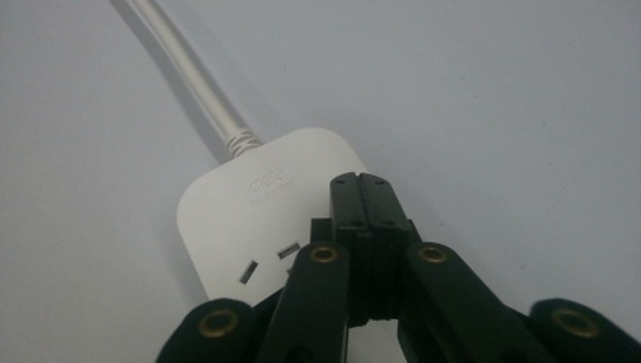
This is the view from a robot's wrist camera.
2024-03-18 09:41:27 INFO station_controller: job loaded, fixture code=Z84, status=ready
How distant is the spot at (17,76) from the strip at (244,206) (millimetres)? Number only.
152

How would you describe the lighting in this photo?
Dim and slightly hazy

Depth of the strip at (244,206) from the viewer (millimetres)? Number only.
112

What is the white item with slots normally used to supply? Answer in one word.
Electricity

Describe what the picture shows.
A black gripper with its jaws closed is in front of a white power strip with a white cord, lying on a plain grey surface.

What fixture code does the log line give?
The fixture code in the log line is Z84.

